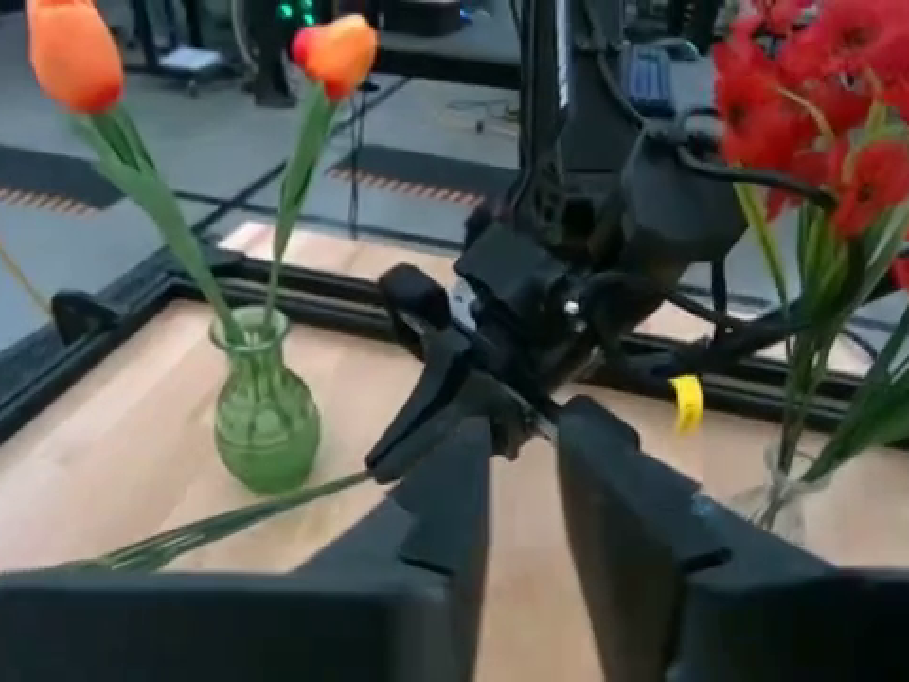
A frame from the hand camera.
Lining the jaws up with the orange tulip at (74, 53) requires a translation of 16.2 cm left and 8.2 cm up.
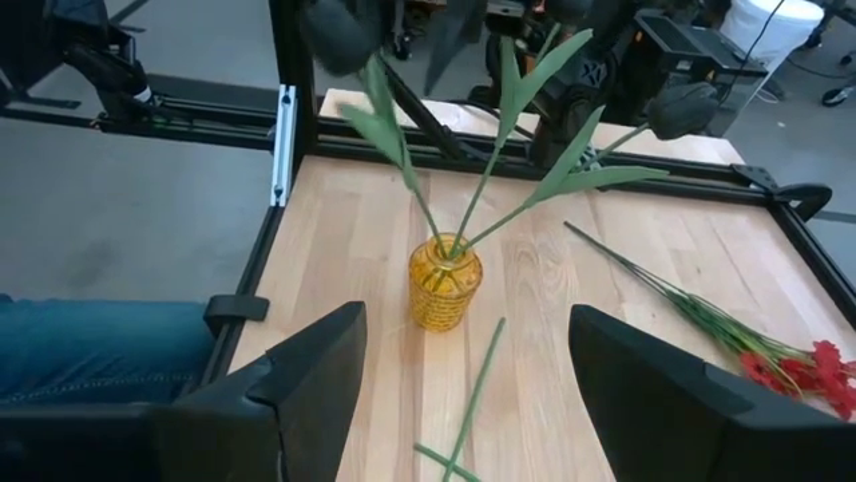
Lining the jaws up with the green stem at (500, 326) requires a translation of 6.5 cm right and 19.5 cm down.
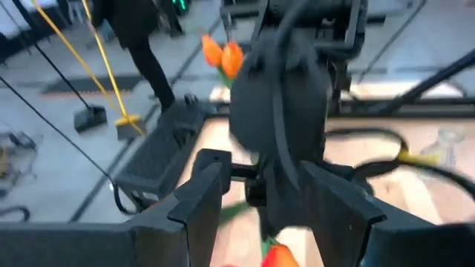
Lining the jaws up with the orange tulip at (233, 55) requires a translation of 1.9 cm left and 4.7 cm up.
